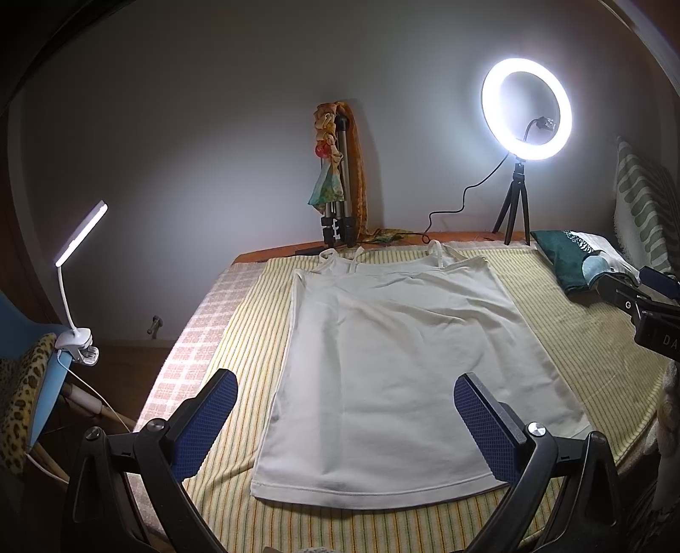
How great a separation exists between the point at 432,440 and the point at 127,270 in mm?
1040

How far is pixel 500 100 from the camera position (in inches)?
15.73

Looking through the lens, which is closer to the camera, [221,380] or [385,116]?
[221,380]

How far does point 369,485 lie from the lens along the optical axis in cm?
18.7

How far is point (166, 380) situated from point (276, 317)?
213 millimetres

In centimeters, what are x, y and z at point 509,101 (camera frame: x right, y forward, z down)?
(40.9, 40.5, -47.0)

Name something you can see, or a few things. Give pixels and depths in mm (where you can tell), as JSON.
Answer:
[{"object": "yellow striped cloth", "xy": [263, 340], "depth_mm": 373}, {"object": "clip lamp", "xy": [81, 234]}, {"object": "white camisole", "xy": [395, 362], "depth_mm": 308}]

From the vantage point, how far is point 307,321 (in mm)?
394

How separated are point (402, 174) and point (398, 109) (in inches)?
6.42

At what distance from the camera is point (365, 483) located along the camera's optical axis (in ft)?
0.62

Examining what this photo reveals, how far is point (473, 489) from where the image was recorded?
16.3 centimetres

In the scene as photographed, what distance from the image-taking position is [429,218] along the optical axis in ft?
2.05

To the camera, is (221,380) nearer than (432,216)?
Yes

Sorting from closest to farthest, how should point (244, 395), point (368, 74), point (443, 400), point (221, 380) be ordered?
point (221, 380) → point (443, 400) → point (244, 395) → point (368, 74)

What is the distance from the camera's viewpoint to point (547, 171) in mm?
513

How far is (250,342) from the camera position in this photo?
0.37m

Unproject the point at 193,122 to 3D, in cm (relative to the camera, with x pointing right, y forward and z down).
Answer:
(-37.9, 47.5, -43.5)

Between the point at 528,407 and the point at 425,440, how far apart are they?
129mm
